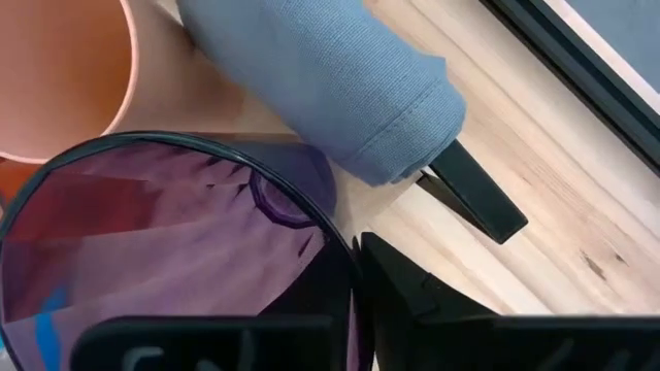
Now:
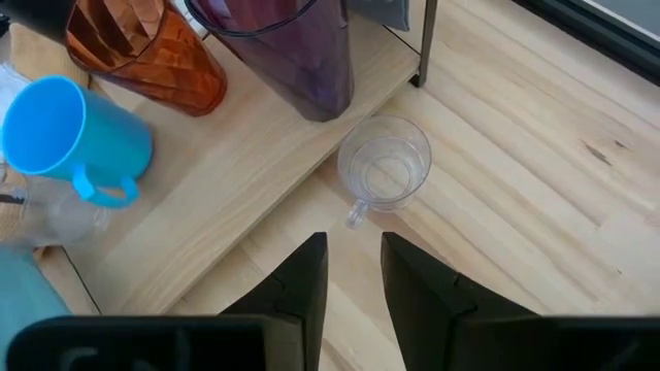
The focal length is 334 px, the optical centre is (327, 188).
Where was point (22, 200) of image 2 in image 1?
out of view
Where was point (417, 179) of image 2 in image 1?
hidden
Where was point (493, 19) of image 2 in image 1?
[512, 82]
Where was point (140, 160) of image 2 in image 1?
hidden
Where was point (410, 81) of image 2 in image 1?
hidden
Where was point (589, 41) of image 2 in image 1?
[621, 132]
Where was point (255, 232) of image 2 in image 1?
hidden
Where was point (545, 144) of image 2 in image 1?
[542, 253]
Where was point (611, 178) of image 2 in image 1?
[601, 293]
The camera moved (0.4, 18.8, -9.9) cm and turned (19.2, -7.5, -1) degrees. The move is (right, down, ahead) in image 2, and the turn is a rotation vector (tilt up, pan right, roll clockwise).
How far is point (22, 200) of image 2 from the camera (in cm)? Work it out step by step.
Match in image 1: out of view, so can't triangulate
Depth by eye ~ 35.0 cm
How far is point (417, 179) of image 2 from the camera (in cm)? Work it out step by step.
Match in image 1: hidden, so can't triangulate
Depth by eye ~ 33.9 cm
